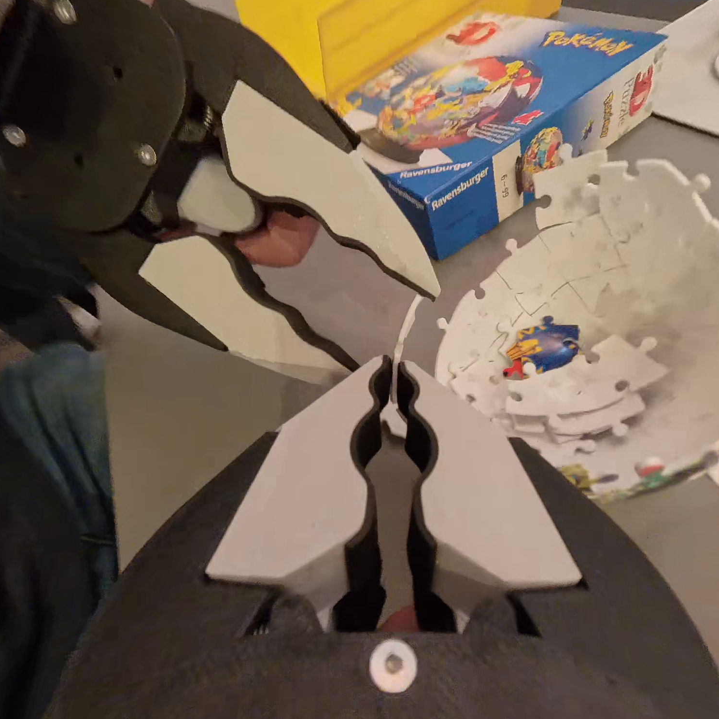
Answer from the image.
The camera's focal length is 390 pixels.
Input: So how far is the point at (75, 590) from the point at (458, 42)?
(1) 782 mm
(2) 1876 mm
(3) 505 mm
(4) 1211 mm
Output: 3
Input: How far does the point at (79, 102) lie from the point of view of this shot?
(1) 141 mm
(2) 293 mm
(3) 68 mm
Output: 1
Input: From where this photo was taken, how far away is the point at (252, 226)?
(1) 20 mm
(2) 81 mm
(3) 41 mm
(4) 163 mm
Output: 4
